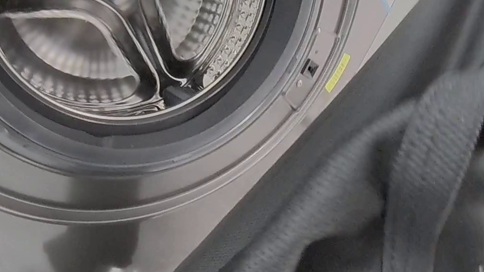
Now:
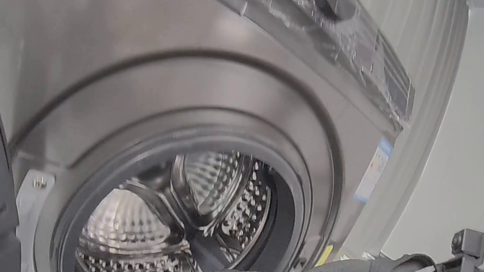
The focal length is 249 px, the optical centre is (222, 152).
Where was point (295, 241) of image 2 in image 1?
[304, 20]
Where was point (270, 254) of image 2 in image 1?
[269, 48]
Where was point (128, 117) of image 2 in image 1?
out of view
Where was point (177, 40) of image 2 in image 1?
out of view
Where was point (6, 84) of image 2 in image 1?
out of view
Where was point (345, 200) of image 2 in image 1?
out of view
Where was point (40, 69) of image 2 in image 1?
out of view
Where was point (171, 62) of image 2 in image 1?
out of view
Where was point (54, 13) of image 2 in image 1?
out of view
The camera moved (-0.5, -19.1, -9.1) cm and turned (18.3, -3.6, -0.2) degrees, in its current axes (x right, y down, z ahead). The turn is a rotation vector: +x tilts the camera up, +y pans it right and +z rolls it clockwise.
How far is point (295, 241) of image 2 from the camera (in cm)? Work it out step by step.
Same point in image 1: (304, 20)
Lens distortion: too large to triangulate
Depth by eye ≈ 34.4 cm
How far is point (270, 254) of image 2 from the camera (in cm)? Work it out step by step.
Same point in image 1: (269, 48)
Lens distortion: too large to triangulate
Depth by eye ≈ 37.5 cm
